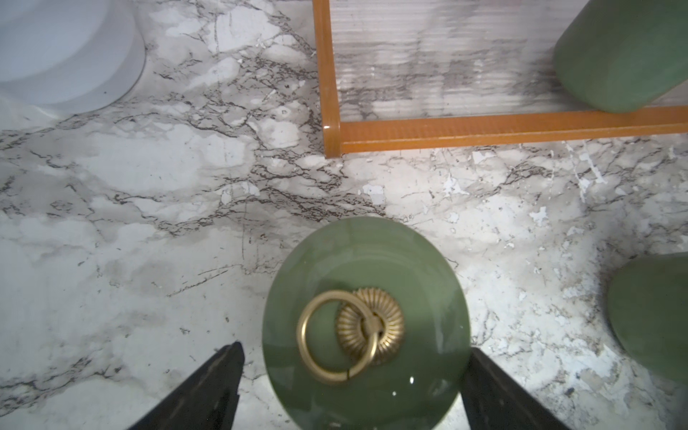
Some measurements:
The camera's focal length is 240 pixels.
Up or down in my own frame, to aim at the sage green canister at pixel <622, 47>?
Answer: Up.
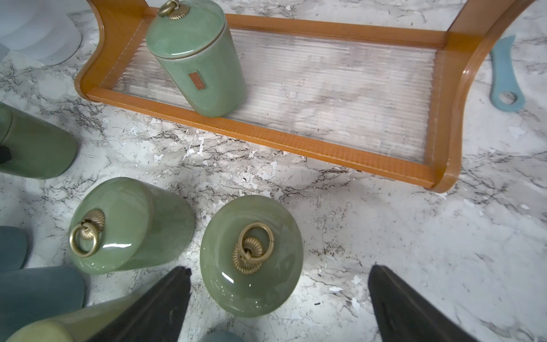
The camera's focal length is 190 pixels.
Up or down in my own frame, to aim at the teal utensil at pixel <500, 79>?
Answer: Up.
